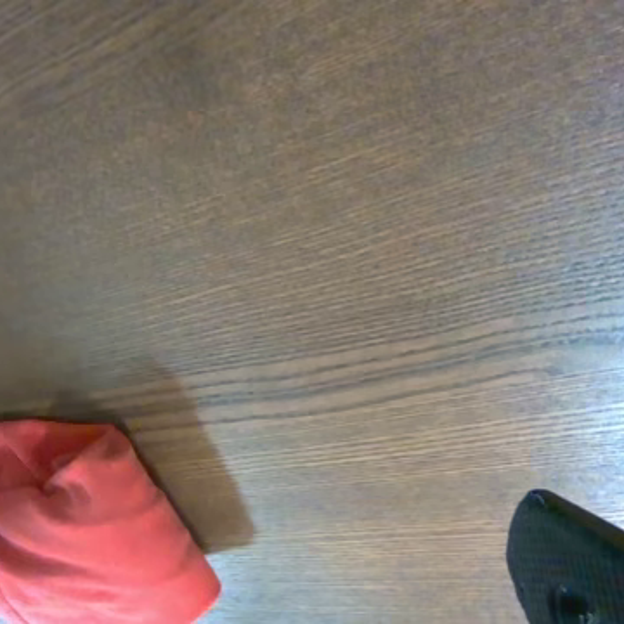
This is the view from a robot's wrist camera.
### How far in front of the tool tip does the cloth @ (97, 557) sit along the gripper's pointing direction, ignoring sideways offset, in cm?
13.1 centimetres

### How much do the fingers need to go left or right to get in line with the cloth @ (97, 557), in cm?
7.6 centimetres left

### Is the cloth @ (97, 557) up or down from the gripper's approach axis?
down

